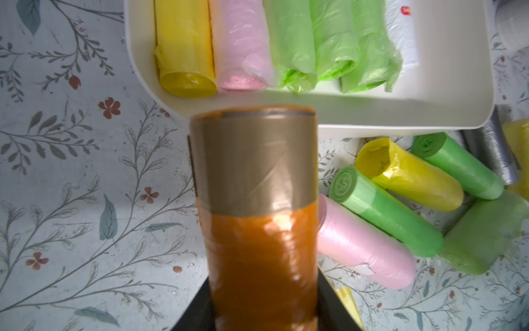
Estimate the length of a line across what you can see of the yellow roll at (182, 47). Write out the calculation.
Real span ≈ 4.3 cm
Endpoints: (154, 50), (211, 45)
Span in pixels = √((211 - 154)² + (50 - 45)²) = 57 px
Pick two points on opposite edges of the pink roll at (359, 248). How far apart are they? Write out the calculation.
Real span ≈ 4.7 cm
Endpoints: (348, 266), (373, 226)
Span in pixels = √((373 - 348)² + (266 - 226)²) = 47 px
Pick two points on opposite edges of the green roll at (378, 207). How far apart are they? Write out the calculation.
Real span ≈ 14.8 cm
Endpoints: (334, 177), (440, 249)
Span in pixels = √((440 - 334)² + (249 - 177)²) = 128 px
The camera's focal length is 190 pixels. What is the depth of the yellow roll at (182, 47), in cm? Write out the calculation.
Distance from the camera = focal length · real span / span in pixels = 190 · 4.3 / 57 = 14.3 cm
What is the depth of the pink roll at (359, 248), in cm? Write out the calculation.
Distance from the camera = focal length · real span / span in pixels = 190 · 4.7 / 47 = 19.0 cm
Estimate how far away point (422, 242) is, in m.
0.214
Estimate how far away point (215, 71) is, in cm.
15.9
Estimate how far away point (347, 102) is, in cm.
23.6
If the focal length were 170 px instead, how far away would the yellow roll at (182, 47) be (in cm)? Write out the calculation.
Distance from the camera = focal length · real span / span in pixels = 170 · 4.3 / 57 = 12.8 cm
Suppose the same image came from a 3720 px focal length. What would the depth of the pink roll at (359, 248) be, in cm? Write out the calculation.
Distance from the camera = focal length · real span / span in pixels = 3720 · 4.7 / 47 = 372.0 cm
